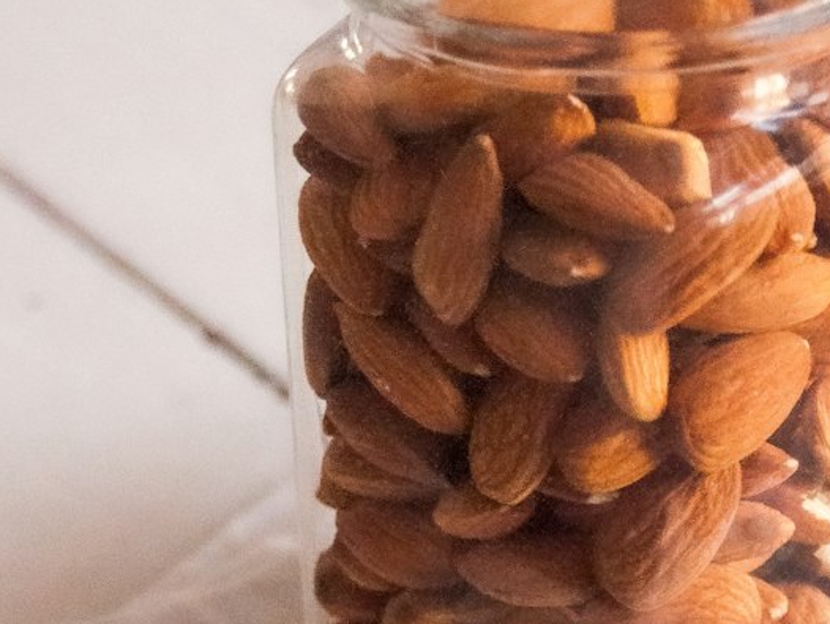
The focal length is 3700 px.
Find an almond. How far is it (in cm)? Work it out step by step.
Location: (459, 233)
Endpoints: (444, 319), (482, 131)
Size in the image = sqrt((482 - 444)^2 + (319 - 131)^2) = 192 px
Actual size ≈ 2.1 cm
Depth = focal length * actual size / size in the image = 3700 * 2.1 / 192 = 40.5 cm
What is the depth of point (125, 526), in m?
0.51
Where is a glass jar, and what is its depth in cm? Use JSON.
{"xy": [630, 304], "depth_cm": 40.4}
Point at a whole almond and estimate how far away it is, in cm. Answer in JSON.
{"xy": [679, 623], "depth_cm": 41.7}
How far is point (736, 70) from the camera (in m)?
0.41
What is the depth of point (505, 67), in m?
0.41
